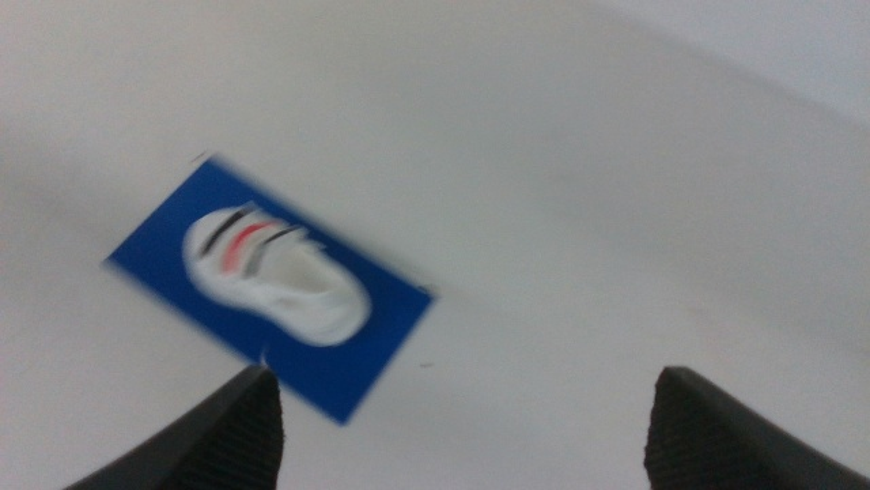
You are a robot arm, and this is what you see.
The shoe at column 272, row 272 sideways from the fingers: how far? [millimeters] 100 millimeters to the left, more or less.
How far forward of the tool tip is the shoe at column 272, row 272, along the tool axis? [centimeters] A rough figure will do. Roughly 23 centimeters ahead of the tips.
